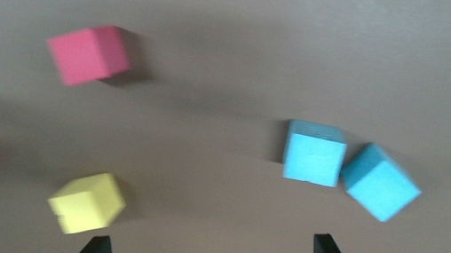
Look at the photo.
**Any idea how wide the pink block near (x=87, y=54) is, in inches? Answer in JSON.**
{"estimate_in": 2.3}

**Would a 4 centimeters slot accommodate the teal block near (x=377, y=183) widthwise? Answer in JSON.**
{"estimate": false}

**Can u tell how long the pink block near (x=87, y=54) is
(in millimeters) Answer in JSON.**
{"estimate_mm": 85}

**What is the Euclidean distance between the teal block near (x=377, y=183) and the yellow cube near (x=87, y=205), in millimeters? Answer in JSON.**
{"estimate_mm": 380}

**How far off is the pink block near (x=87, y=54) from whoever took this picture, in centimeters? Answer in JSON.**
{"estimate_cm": 40.8}

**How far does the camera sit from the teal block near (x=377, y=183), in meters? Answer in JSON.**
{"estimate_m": 0.407}

